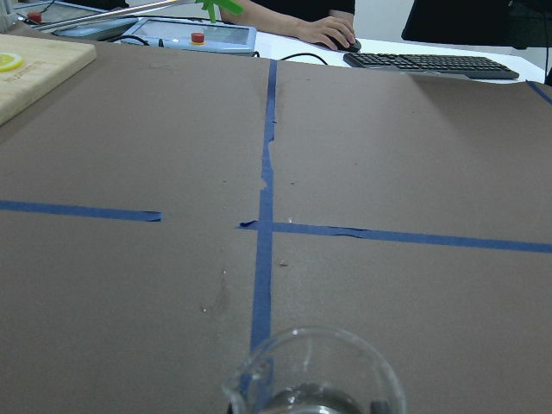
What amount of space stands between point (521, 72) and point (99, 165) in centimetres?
116.1

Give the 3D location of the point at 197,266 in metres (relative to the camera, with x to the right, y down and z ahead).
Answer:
(-0.048, 0.037, 0.240)

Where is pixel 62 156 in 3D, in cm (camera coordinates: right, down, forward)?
(-17.4, -4.0, 32.3)

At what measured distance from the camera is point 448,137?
0.436 m

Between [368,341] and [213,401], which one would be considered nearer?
[213,401]

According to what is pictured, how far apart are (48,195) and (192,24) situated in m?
0.878

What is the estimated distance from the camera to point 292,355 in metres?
0.194

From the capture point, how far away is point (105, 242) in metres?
0.248

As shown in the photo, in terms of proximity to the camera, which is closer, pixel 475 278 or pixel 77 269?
pixel 77 269

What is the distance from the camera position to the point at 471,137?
0.443 m

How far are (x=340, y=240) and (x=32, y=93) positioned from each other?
331 millimetres

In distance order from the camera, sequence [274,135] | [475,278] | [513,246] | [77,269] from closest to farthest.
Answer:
[77,269]
[475,278]
[513,246]
[274,135]

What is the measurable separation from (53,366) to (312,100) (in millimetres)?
392

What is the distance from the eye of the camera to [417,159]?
0.386m

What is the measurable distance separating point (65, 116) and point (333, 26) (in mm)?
902

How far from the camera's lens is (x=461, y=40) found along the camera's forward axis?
0.671 metres

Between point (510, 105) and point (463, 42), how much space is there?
0.189m

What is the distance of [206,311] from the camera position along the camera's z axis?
8.39 inches

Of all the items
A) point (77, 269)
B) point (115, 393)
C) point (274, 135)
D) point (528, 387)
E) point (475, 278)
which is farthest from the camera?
point (274, 135)

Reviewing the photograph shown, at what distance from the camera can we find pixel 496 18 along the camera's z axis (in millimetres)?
665

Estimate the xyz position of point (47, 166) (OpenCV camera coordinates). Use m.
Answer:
(-0.179, -0.031, 0.310)

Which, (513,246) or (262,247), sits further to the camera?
(513,246)

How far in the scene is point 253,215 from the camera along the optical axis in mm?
287
